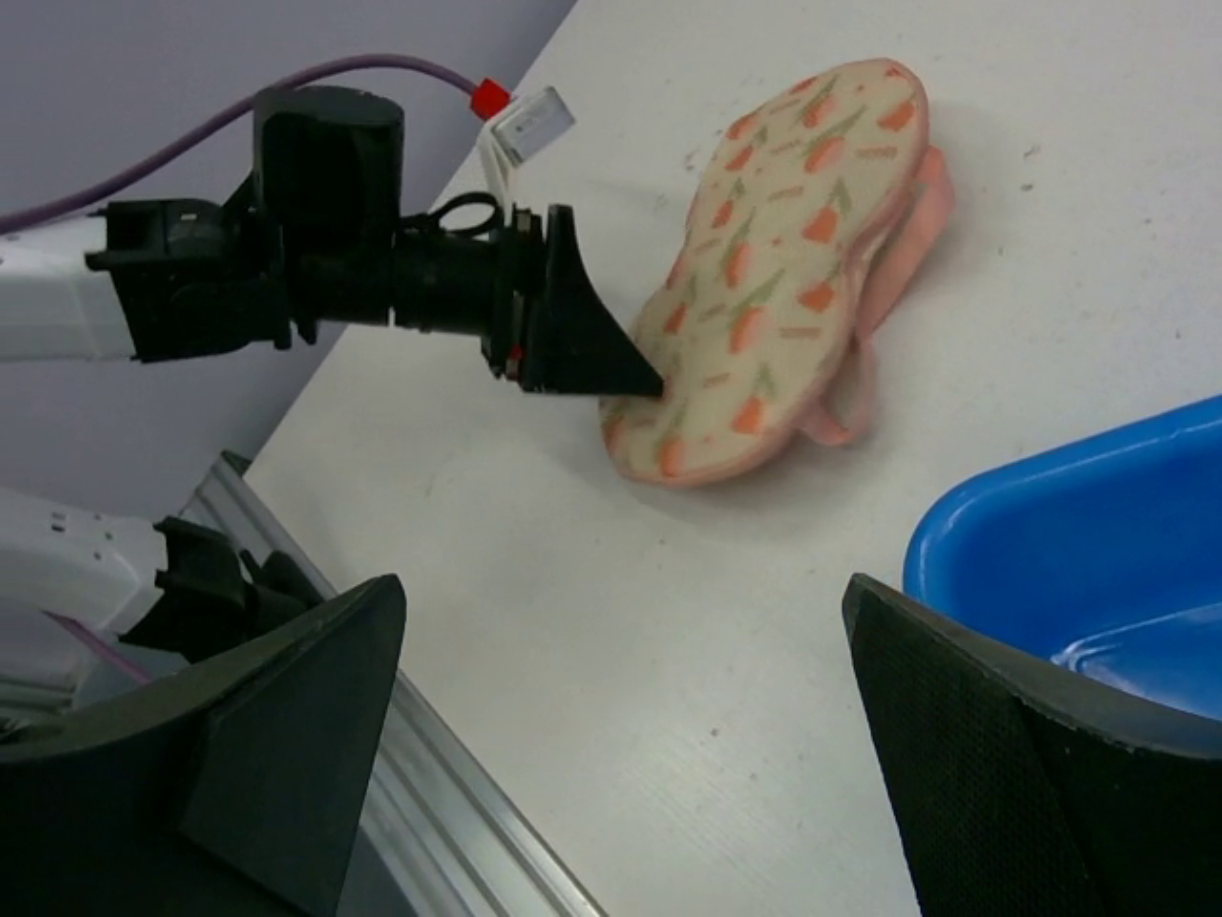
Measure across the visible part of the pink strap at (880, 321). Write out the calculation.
True size: about 17.8 cm
Edge pixels: (826, 444), (946, 174)
Size in the image = sqrt((946 - 826)^2 + (444 - 174)^2) = 295 px
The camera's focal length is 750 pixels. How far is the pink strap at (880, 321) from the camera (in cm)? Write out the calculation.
Depth = focal length * true size / size in the image = 750 * 17.8 / 295 = 45.3 cm
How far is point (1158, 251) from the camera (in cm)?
39.8
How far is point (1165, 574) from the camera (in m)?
0.311
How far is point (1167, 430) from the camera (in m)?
0.250
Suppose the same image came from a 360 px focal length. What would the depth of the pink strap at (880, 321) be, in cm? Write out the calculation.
Depth = focal length * true size / size in the image = 360 * 17.8 / 295 = 21.7 cm
